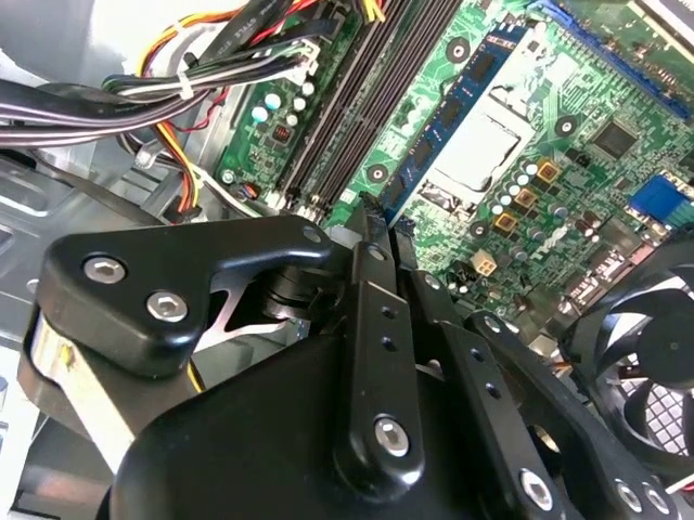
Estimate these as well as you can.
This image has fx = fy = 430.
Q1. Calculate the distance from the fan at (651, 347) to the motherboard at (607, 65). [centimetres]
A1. 14.1 centimetres

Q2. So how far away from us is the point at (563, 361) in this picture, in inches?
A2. 10.4 inches

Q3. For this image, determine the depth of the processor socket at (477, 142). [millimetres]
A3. 230 millimetres

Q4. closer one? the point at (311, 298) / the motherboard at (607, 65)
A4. The point at (311, 298)

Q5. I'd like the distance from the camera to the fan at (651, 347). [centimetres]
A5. 20.1 centimetres

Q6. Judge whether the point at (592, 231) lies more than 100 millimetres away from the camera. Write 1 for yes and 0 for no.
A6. 1

